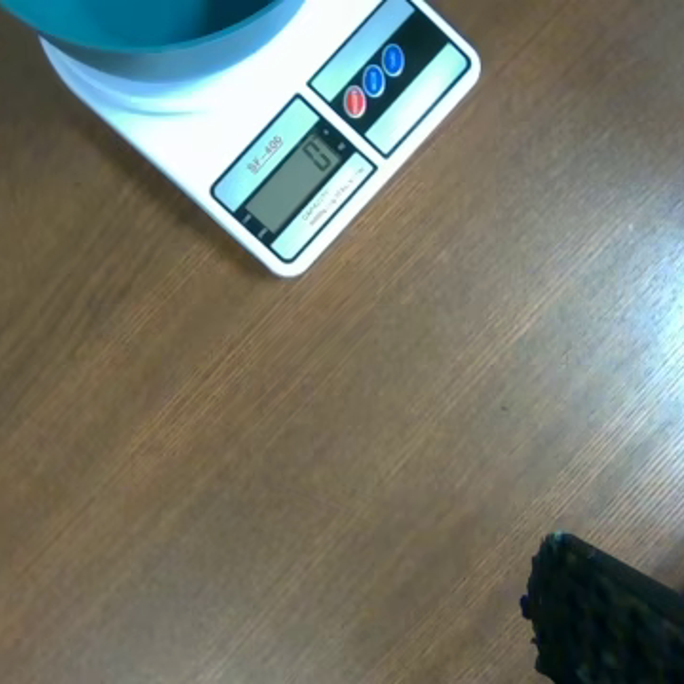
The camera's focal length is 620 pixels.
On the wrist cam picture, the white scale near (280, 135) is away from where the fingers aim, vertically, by 29 mm up.
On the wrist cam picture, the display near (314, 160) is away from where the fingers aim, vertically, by 18 mm up.
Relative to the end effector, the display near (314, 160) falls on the right.
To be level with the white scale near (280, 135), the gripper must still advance 252 mm.
